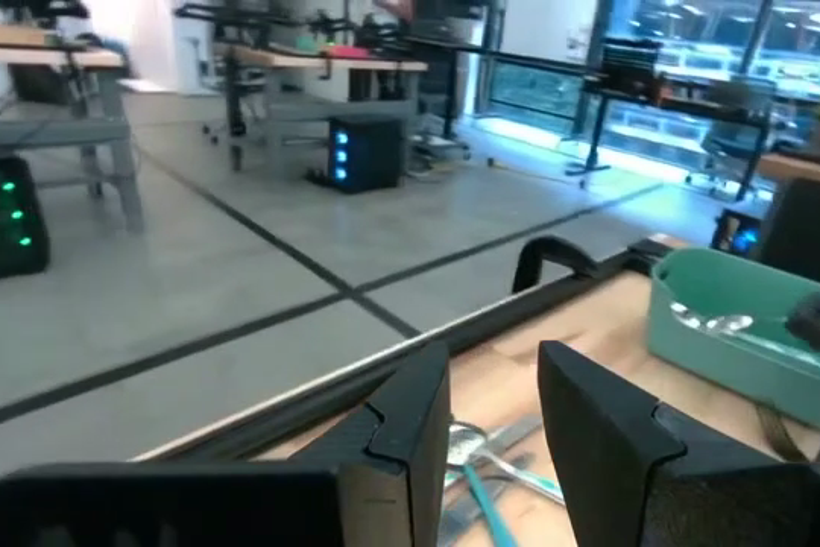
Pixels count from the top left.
Input: Which is closer to the manipulator's fingertips, the knife at (510, 433) or the teal tray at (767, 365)?
Output: The knife
Input: How far is it, along the gripper's heading, from the fingertips to the spoon at (466, 441)? (Unit: centimetres)
Output: 18.7 centimeters
Input: From the gripper's perspective, how far above or below its aim is the spoon at (466, 441)? (Unit: centimetres)
Output: Down: 16.8 centimeters
